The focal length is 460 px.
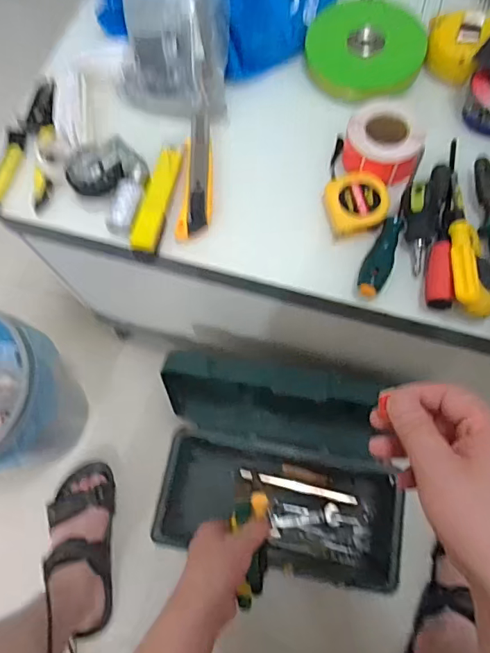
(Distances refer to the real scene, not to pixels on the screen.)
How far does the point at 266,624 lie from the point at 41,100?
2.607 ft

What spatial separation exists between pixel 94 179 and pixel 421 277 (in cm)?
32.2

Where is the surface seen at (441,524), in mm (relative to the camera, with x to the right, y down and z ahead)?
(111, 112, 262)

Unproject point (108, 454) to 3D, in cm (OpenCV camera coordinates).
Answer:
(-25.3, 23.7, 85.6)

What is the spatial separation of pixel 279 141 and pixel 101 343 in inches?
21.77

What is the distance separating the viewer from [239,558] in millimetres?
441

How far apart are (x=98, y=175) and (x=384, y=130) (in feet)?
0.907

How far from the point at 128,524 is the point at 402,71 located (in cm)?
79.6

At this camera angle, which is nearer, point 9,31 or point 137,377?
point 137,377

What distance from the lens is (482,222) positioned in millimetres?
433

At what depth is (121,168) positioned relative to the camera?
46.2 cm

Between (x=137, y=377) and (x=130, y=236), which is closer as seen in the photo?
(x=130, y=236)

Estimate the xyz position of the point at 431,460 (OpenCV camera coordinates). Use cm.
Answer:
(11.0, 7.9, 27.4)

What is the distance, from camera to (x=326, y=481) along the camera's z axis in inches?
31.24

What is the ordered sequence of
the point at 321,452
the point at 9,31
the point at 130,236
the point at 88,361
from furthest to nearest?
the point at 9,31 > the point at 88,361 > the point at 321,452 > the point at 130,236

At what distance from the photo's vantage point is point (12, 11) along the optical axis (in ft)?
4.119

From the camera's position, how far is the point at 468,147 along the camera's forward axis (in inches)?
18.28

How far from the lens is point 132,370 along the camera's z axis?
89.4 centimetres

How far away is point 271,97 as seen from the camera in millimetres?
516

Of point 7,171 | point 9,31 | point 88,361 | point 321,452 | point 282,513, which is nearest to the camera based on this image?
point 7,171

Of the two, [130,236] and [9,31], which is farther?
[9,31]

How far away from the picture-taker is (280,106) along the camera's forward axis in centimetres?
51.4

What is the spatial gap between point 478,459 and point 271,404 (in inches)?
18.24
